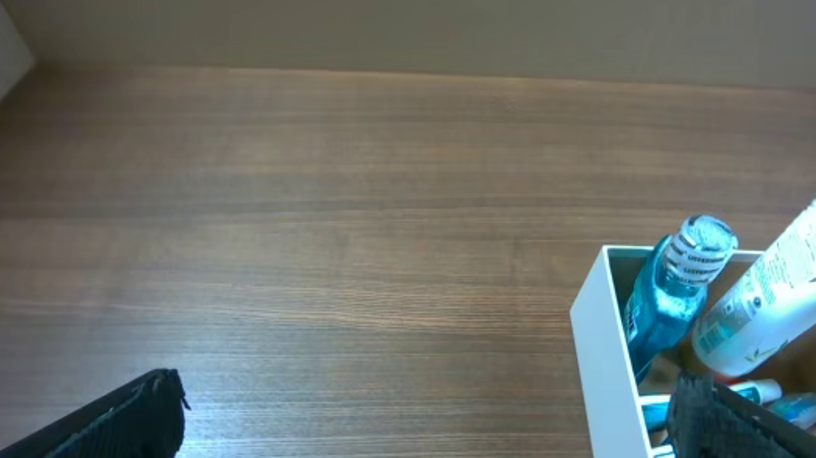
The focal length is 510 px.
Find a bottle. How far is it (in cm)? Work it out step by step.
Location: (685, 262)
Edges: (637, 276), (698, 313)
Apparent size = √((698 − 637)² + (313 − 276)²) = 71 px
Actual size ≈ 4.3 cm
Distance from the camera = focal length × actual size ÷ apparent size = 510 × 4.3 ÷ 71 = 30.9 cm
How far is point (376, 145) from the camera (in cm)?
58.8
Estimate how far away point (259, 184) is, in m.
0.544
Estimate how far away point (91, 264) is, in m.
0.475
